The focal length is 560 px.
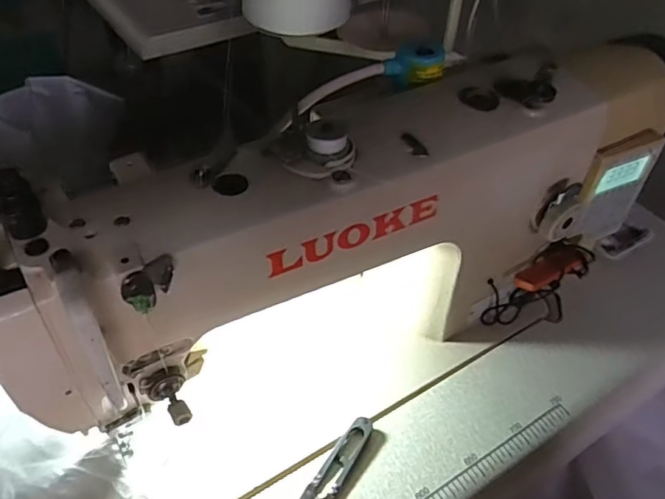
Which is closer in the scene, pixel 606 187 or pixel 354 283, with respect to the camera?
pixel 606 187

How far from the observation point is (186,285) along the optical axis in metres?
0.31

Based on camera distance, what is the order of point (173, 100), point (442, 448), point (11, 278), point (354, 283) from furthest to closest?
point (173, 100), point (354, 283), point (442, 448), point (11, 278)

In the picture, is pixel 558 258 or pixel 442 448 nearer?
pixel 442 448

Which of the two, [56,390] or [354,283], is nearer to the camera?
[56,390]

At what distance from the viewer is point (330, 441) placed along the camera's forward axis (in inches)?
17.80

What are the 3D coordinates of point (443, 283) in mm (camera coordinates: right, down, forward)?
(95, 30, 476)

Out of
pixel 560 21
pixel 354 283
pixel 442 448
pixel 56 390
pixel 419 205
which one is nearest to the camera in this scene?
pixel 56 390

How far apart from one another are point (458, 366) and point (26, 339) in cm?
36.1

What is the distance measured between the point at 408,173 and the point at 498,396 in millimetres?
242

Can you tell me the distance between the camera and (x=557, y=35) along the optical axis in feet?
3.37

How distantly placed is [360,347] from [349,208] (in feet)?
0.76

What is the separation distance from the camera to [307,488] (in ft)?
1.38

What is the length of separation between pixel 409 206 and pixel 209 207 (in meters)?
0.13

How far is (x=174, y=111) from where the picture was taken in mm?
2028

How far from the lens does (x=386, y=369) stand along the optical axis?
0.51 meters

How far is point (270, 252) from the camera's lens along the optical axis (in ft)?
1.07

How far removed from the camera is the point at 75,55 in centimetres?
214.6

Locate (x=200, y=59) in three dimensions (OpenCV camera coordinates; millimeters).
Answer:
(-467, -669, 1985)

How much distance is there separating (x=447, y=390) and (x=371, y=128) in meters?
0.25

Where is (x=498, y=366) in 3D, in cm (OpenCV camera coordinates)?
(15.3, 10.8, 51.0)

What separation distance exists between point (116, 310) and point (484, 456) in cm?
31.8

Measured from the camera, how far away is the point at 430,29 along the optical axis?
800mm
